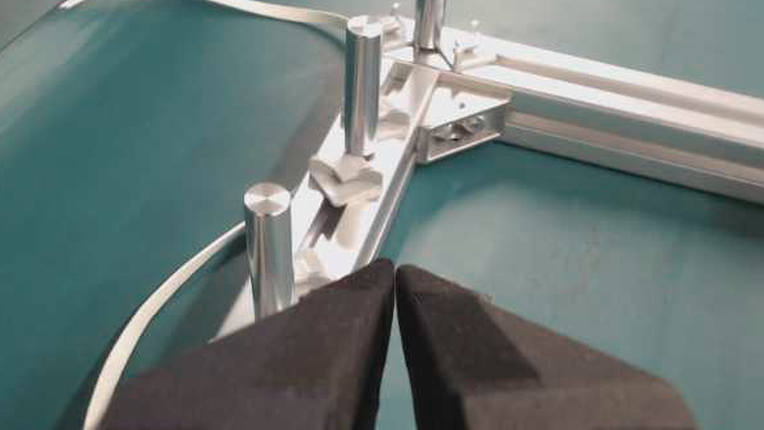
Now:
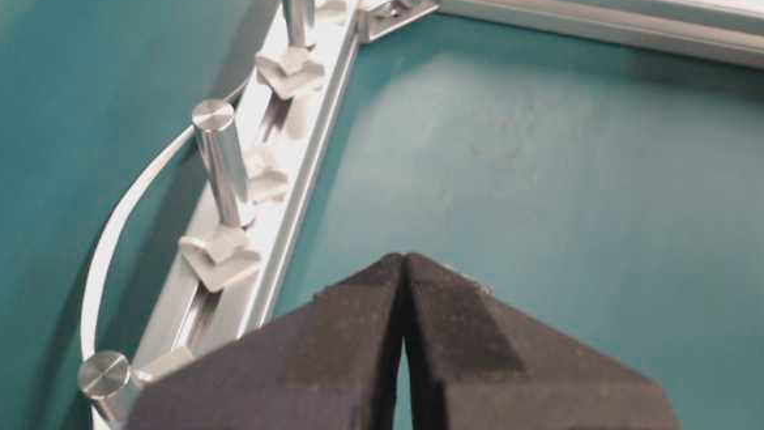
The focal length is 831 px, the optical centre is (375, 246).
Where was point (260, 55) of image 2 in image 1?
[315, 159]
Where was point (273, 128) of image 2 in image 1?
[321, 236]
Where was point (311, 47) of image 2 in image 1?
[369, 157]
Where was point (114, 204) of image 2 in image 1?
[137, 305]
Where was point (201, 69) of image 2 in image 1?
[247, 177]
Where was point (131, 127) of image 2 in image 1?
[166, 228]
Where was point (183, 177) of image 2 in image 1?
[215, 282]
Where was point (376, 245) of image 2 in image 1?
hidden
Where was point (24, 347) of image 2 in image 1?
out of view
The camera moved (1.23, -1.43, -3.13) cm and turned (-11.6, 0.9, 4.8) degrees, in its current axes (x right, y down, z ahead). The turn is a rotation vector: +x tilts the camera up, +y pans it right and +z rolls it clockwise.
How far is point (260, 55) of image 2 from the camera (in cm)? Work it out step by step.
Same point in image 1: (315, 159)
Lens distortion: small
With the camera's turn undone = (315, 159) rotated by (11.6, -0.9, -4.8) degrees = (284, -11)
Disparity in y = -11 − 55 = -66 px
Pixels from centre = -11 − 246 = -257 px
Depth = (focal length × move down − pixels from centre × move ahead) ÷ disparity = (831 × (-1.43) − (-257) × (-3.13)) ÷ (-66) = (-1188.33 − 804.41) ÷ (-66) = -1992.74 ÷ (-66) = 30.2 cm
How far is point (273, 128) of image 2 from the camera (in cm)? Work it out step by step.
Same point in image 1: (321, 236)
Lens distortion: small
With the camera's turn undone = (321, 236) rotated by (11.6, -0.9, -4.8) degrees = (299, 70)
Disparity in y = 70 − 128 = -58 px
Pixels from centre = 70 − 246 = -176 px
Depth = (focal length × move down − pixels from centre × move ahead) ÷ disparity = (831 × (-1.43) − (-176) × (-3.13)) ÷ (-58) = (-1188.33 − 550.88) ÷ (-58) = -1739.21 ÷ (-58) = 30.0 cm
